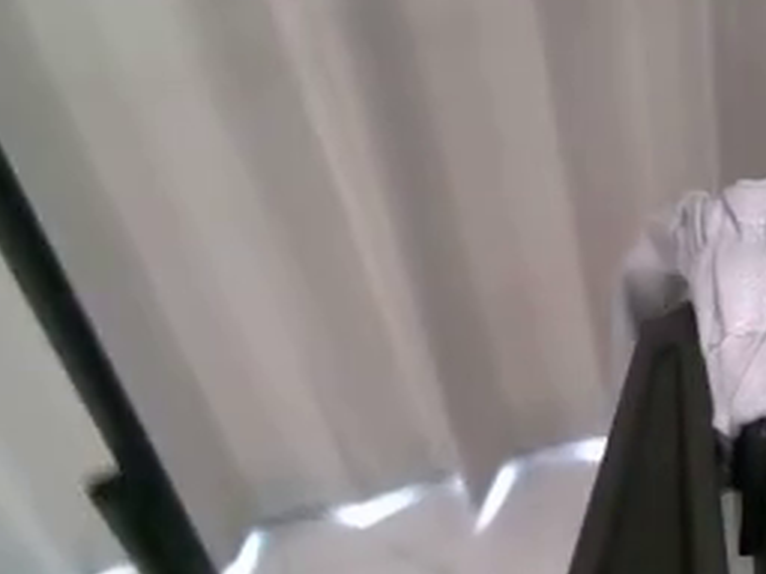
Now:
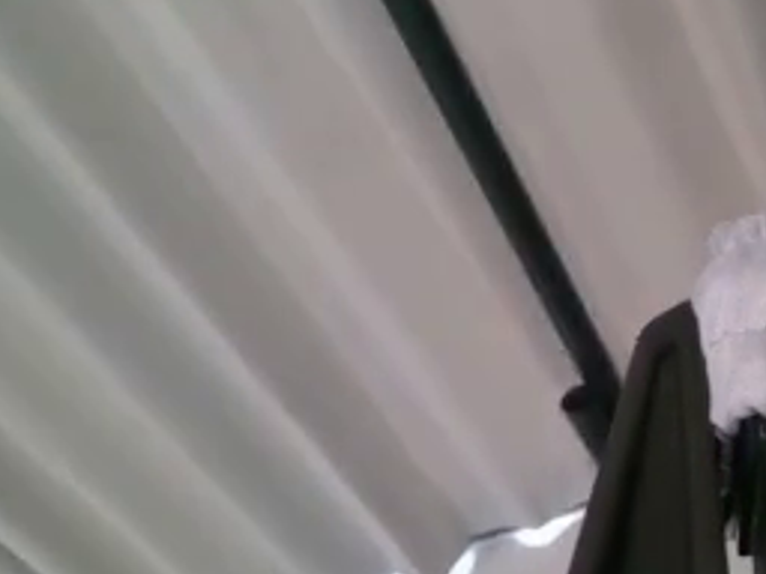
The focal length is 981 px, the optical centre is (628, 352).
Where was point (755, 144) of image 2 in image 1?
[361, 202]
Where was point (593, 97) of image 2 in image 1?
[189, 128]
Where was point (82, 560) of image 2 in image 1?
out of view
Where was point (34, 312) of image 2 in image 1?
out of view
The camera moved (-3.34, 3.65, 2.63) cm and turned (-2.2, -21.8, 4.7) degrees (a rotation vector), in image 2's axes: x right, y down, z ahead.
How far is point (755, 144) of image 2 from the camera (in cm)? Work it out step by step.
In image 1: (361, 202)
Lens distortion: small
With the camera's turn undone = (361, 202) rotated by (2.2, 21.8, -4.7) degrees = (728, 175)
Shift in y = 175 - 144 = 31 px
Pixels from centre = 175 - 352 = -177 px
Depth = (focal length · move down - pixels from centre · move ahead) / shift = (981 · 3.65 - (-177) · 2.63) / 31 = (3580.65 - (-465.51)) / 31 = 4046.16 / 31 = 130.5 cm
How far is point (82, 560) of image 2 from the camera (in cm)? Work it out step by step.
In image 1: out of view, so can't triangulate
Depth by eye ≈ 154.3 cm
